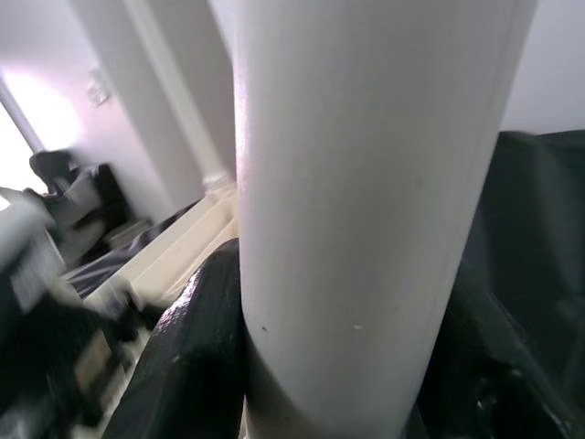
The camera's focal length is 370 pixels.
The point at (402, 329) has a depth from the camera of 5.6cm.
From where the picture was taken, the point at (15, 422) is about 12.1cm away.
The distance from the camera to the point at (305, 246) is 5.3cm.
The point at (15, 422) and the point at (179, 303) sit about 10.5cm from each other.
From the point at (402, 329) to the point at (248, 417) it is 3.5cm.
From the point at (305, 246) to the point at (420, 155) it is 2.1cm.
